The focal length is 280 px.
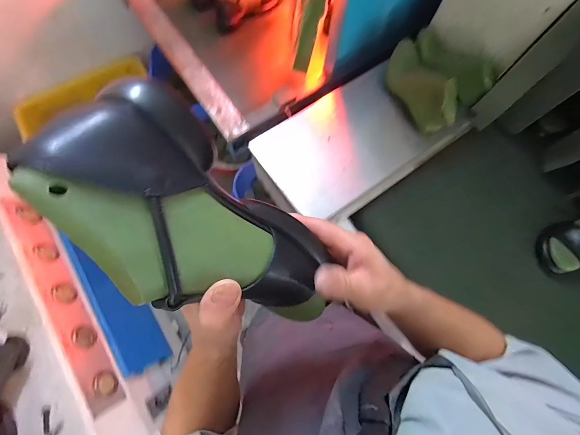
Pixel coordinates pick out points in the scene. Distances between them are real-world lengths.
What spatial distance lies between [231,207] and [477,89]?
0.709 metres

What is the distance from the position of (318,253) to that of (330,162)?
1.465ft

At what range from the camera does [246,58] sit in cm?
93.5

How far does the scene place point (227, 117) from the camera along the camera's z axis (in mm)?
782

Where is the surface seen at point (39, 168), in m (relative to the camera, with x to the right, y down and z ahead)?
(-0.126, -0.025, 0.140)

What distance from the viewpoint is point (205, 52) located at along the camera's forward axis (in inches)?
36.76

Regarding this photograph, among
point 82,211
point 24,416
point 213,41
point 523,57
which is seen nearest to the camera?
point 82,211

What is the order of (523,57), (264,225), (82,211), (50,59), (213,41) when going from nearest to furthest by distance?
(82,211), (264,225), (523,57), (213,41), (50,59)

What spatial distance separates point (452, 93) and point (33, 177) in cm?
69.8

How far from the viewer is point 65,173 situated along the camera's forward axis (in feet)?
0.479

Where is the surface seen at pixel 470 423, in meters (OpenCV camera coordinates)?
(0.136, 0.156, 0.210)

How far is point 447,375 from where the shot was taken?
25.5 cm

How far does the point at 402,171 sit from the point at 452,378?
54.8cm

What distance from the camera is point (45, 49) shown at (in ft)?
3.483

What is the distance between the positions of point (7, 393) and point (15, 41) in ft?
4.410

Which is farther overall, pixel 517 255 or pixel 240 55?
pixel 240 55

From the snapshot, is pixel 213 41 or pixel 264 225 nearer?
pixel 264 225

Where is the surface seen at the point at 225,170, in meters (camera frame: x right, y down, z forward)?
(-0.306, -0.222, 1.324)

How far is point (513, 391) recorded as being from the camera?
0.245m

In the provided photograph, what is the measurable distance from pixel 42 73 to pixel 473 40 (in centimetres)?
148.5

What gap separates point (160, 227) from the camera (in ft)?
0.530

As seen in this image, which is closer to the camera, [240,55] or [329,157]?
[329,157]

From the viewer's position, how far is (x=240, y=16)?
882 millimetres
